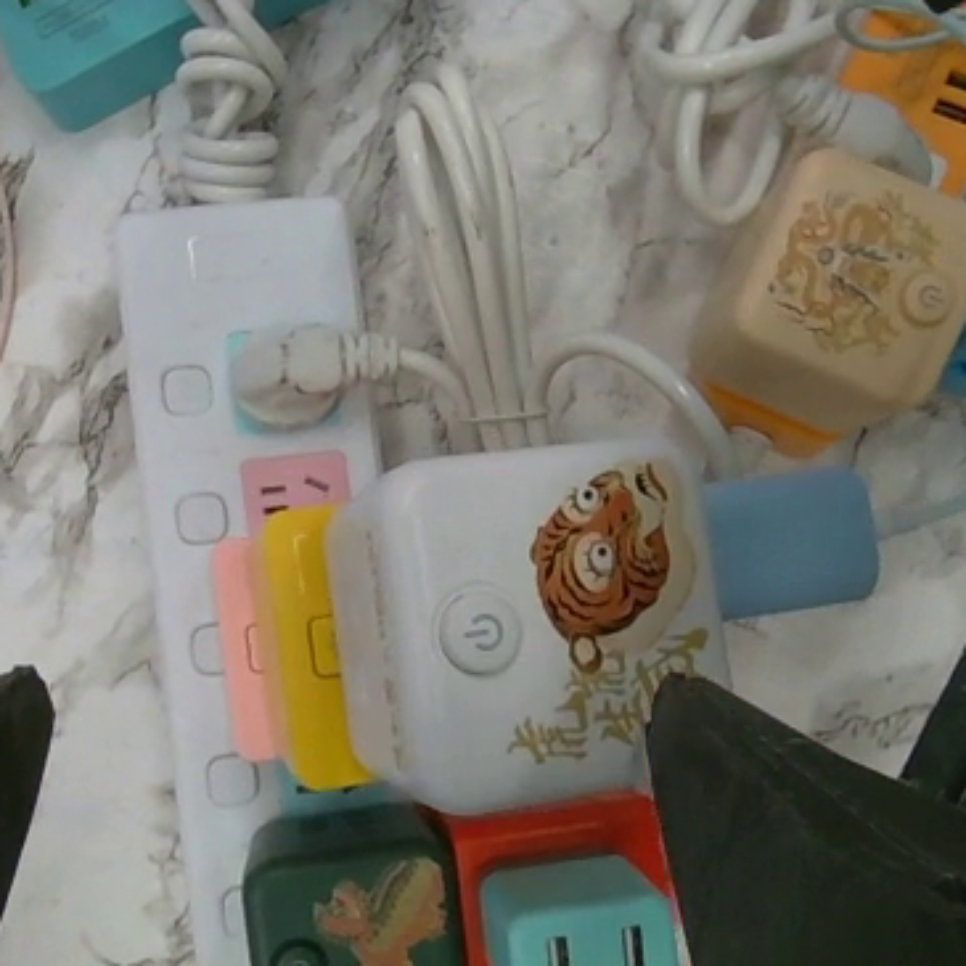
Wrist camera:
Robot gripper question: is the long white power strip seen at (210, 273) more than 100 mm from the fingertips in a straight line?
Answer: yes
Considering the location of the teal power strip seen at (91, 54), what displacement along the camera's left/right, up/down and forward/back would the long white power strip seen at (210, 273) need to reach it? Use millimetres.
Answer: left 43 mm, up 79 mm, forward 13 mm
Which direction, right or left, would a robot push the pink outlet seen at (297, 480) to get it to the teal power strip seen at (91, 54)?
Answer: left
